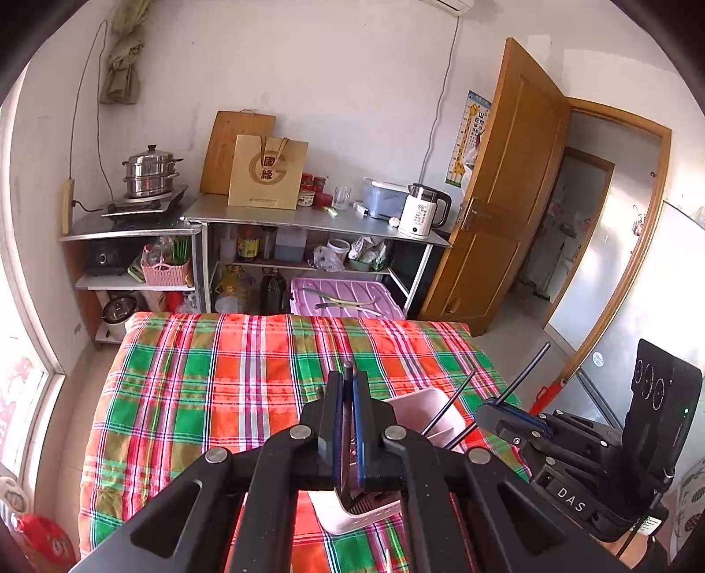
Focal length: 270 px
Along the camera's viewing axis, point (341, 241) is 153.1 centimetres out.
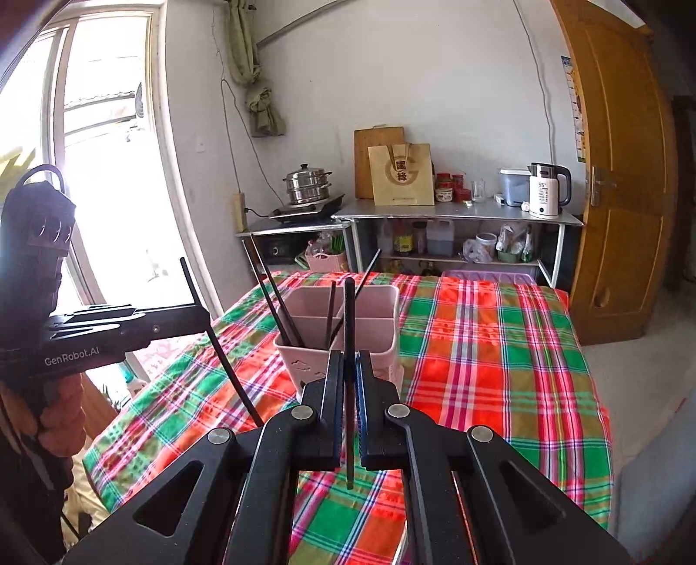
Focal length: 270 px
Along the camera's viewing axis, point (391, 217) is 115.7 centimetres out.
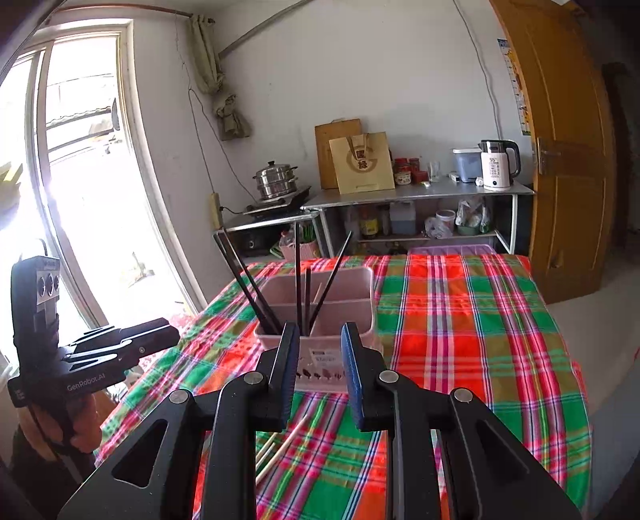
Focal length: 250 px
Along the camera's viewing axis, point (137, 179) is 108.3 centimetres out.
